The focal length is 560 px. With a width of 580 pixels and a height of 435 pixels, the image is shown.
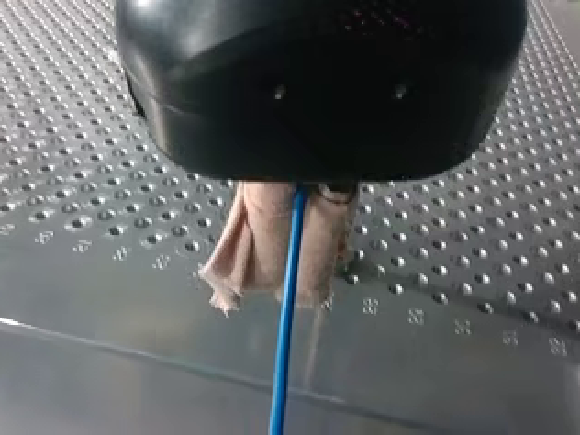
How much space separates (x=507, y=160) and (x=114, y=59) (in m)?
0.301

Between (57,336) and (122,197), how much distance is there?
102mm

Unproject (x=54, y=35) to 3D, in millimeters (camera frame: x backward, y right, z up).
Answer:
(-470, -201, 155)

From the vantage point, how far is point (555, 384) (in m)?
0.227

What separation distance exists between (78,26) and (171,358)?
1.253 feet

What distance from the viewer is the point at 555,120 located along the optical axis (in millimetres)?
421

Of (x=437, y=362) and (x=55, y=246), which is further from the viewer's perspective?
(x=55, y=246)

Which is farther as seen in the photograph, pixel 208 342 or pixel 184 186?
pixel 184 186

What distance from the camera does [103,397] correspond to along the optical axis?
199mm

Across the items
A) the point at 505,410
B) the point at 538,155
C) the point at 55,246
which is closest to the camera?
the point at 505,410

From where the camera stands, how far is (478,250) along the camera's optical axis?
11.47 inches

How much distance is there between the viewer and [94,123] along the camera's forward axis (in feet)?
1.188

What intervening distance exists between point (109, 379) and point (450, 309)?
0.491 feet

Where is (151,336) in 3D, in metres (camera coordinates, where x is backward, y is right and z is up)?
(-0.224, -0.057, -0.049)

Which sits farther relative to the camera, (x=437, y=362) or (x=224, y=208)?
(x=224, y=208)

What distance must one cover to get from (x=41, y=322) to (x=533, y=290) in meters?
0.222

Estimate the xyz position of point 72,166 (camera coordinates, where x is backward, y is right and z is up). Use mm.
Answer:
(-321, -127, 30)

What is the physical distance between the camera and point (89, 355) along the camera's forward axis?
0.699 ft

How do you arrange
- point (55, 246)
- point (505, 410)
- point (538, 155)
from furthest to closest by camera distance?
point (538, 155) > point (55, 246) > point (505, 410)

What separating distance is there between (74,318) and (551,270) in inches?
8.89

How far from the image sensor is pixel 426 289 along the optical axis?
264 mm

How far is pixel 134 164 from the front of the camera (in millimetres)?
324

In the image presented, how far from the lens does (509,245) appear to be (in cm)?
29.7
